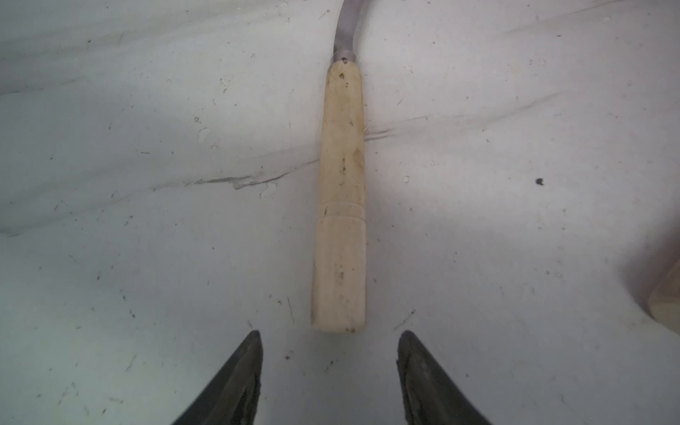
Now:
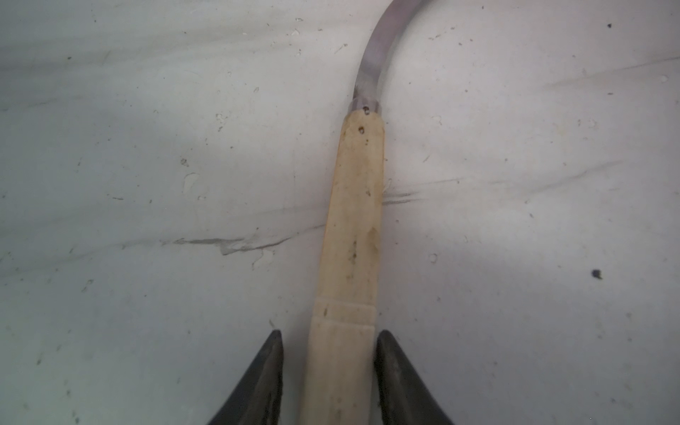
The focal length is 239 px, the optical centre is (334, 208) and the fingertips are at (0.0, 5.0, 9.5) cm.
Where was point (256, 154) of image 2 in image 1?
[257, 108]
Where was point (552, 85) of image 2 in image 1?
[508, 32]
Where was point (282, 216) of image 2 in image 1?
[282, 156]
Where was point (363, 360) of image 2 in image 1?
[357, 241]
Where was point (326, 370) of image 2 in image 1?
[329, 248]
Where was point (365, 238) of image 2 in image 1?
[351, 156]
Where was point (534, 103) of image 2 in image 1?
[492, 48]
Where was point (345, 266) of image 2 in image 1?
[338, 177]
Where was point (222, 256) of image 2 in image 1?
[235, 190]
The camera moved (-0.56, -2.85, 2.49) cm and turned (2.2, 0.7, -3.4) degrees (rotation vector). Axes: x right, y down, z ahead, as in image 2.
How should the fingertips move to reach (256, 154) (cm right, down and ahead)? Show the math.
In image 1: (257, 108)
Lens distortion: small, but non-square pixels can throw off triangulation
Estimated depth ~ 12.5 cm
Right of the camera = (x - centre x) * depth / focal length = (256 - 334) * 12.5 / 239 = -4.1 cm
Down from the camera = (y - centre y) * depth / focal length = (154 - 208) * 12.5 / 239 = -2.8 cm
From the fingertips = (right, down, depth) - fingertips = (-4.1, -2.8, 12.5) - (0.0, 5.0, 9.5) = (-4.1, -7.8, 3.0) cm
Between the fingers? no
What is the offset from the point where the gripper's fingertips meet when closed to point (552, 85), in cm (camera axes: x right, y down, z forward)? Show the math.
In image 1: (508, 32)
Lens distortion: small
Corrected for the turn = (508, 32) rotated by (-2.2, -0.7, 3.4) degrees = (509, 57)
Parallax in x = 509 - 552 = -43 px
Pixels from centre = 509 - 334 = 175 px
Depth = (focal length * move right - pixels from centre * move ahead) / parallax = (239 * (-0.56) - 175 * 2.49) / (-43) = (-133.84 - 435.75) / (-43) = -569.59 / (-43) = 13.2 cm
Right of the camera ~ 12.0 cm
Down from the camera ~ -6.4 cm
From the fingertips = (right, down, depth) - fingertips = (12.0, -6.4, 13.2) - (0.0, 5.0, 9.5) = (12.0, -11.4, 3.7) cm
Between the fingers? no
